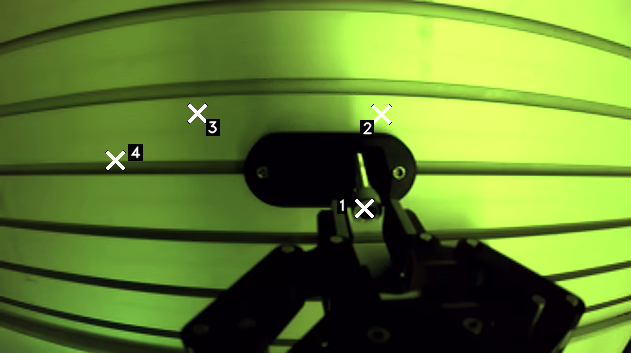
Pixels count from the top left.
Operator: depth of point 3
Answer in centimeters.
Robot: 21.3cm
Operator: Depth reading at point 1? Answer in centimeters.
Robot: 17.4cm
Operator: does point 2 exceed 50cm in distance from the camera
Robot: no
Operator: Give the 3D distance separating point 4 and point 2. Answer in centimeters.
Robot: 17.9cm
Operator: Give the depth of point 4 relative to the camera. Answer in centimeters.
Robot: 22.4cm
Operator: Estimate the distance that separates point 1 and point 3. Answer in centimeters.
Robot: 11.6cm
